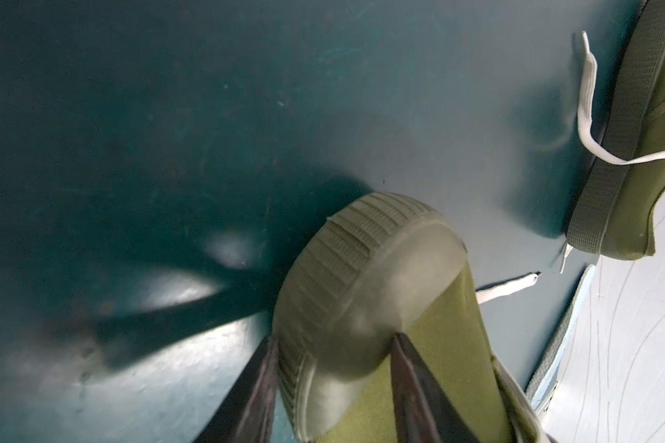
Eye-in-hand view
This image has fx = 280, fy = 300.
1. Forward distance along the tool axis, fingertips to the shoe at x=655, y=84? Answer in centimetres.
Close to 19.6 cm.
2. Sideways, where's the shoe at x=655, y=84 compared to the fingertips? Answer in centimetres.
Probably 28.0 cm right.
3. How far up or down in the gripper frame must the TCP shift to be aligned with the shoe at x=655, y=84? Answer in centimetres.
6.1 cm up in the tool frame.
